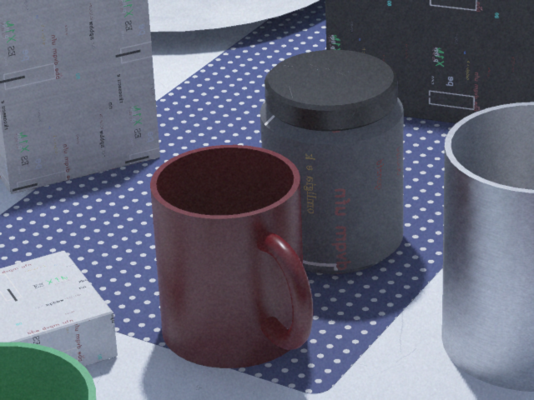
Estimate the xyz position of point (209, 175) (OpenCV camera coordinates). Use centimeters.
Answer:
(-3.0, -1.3, 91.7)

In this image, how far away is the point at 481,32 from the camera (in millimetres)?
1072

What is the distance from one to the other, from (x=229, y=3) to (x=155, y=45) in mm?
75

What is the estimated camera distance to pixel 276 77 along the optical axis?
943 mm

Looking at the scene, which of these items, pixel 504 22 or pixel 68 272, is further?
pixel 504 22

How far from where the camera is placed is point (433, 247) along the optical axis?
38.78 inches

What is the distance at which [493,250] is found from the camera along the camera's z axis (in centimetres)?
83.5

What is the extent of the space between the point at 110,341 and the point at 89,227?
0.436 feet

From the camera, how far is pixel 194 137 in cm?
110.7

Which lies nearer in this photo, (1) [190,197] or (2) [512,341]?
(2) [512,341]

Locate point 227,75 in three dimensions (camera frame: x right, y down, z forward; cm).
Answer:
(-2.6, -8.3, 118.1)

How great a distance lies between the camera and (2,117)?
1.028 metres

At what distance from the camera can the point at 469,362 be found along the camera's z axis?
34.55 inches

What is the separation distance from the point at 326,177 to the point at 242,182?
0.045 m

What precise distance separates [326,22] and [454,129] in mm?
256

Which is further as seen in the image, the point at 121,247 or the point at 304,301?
the point at 121,247

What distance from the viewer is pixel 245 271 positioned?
865mm

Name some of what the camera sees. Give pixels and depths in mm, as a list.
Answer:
- jar [340, 153]: 921 mm
